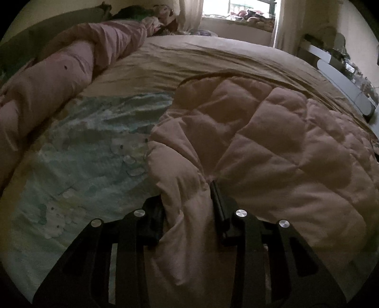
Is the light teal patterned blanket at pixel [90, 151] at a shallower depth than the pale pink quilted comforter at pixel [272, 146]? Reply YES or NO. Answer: NO
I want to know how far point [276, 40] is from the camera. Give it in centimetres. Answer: about 150.8 centimetres
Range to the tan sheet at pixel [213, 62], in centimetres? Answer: about 51.1 centimetres
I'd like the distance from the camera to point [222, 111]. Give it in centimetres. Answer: about 14.6 centimetres
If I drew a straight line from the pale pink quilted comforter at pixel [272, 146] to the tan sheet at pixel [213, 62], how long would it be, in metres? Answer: about 0.536 metres
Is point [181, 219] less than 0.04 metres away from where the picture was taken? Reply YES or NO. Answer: NO
